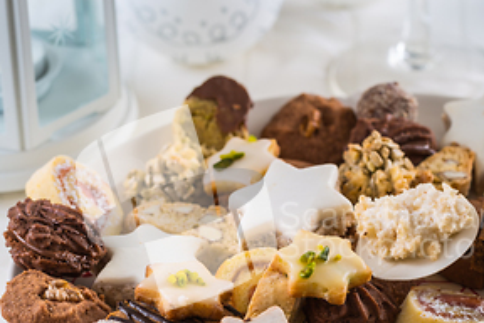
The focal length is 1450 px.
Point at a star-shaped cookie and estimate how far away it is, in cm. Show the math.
Pixel: (289, 206)
Edge pixels: (236, 216), (345, 197)
Apparent span = √((345 − 236)² + (216 − 197)²) = 111 px
Physical span ≈ 4.4 cm
Depth = focal length × physical span ÷ apparent span = 1450 × 4.4 ÷ 111 = 57.5 cm
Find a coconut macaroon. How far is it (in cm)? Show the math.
Pixel: (412, 221)
Edge pixels: (358, 231), (471, 211)
Apparent span = √((471 − 358)² + (231 − 211)²) = 115 px
Physical span ≈ 4.4 cm
Depth = focal length × physical span ÷ apparent span = 1450 × 4.4 ÷ 115 = 55.5 cm
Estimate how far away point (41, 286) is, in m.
0.540
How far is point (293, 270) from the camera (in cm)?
53.2
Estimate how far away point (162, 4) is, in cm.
71.5
